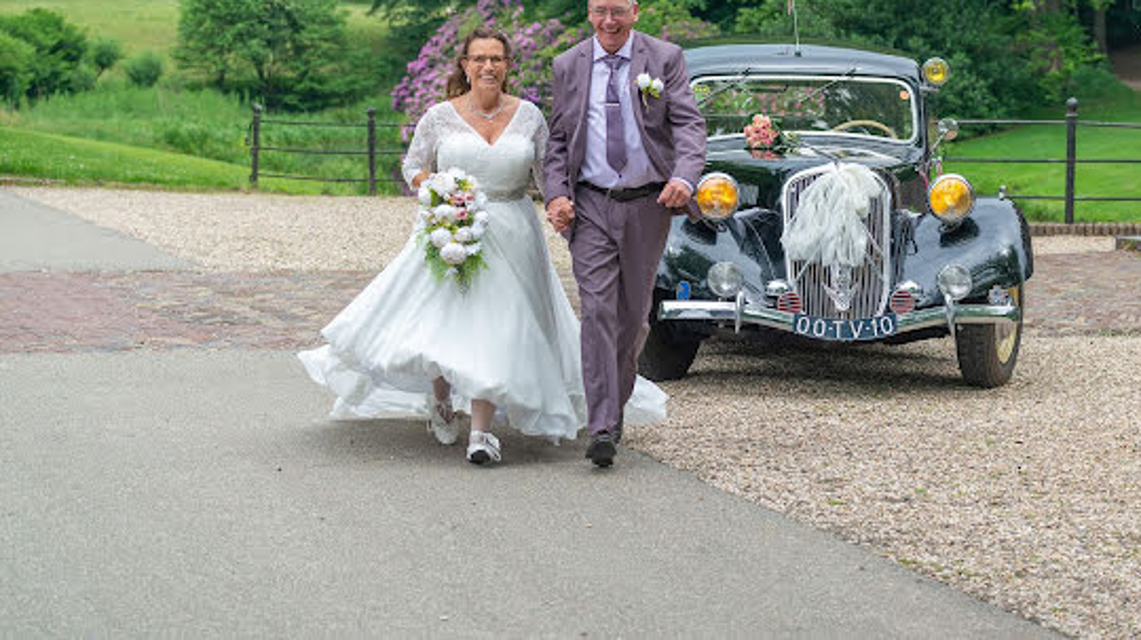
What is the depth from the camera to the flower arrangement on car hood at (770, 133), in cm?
1004.7
